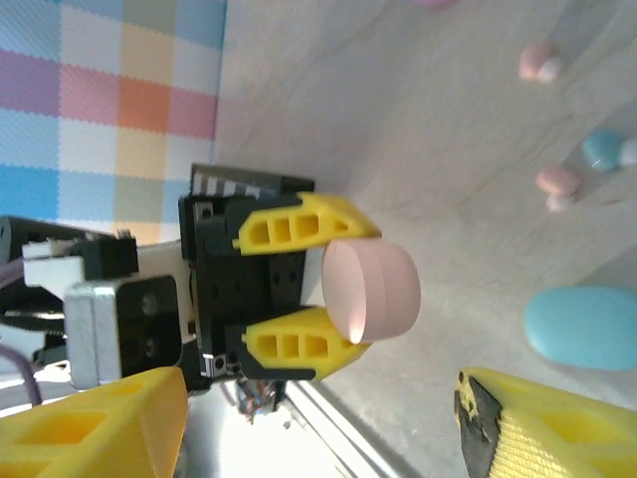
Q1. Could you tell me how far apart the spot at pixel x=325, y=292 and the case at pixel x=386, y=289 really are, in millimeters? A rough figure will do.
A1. Roughly 38 millimetres

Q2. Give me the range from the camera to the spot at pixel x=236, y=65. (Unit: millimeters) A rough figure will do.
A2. Roughly 650 millimetres

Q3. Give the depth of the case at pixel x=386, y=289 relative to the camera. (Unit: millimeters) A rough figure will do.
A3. Roughly 139 millimetres

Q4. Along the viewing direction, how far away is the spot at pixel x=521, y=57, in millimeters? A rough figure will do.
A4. Roughly 246 millimetres

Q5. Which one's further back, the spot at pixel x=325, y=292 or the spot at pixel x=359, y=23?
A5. The spot at pixel x=359, y=23

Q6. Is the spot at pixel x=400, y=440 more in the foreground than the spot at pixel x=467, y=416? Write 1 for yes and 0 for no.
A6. 0

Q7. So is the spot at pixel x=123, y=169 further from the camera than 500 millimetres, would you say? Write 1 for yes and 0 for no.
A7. 1

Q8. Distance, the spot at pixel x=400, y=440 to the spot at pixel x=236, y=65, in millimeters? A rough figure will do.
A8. Roughly 598 millimetres

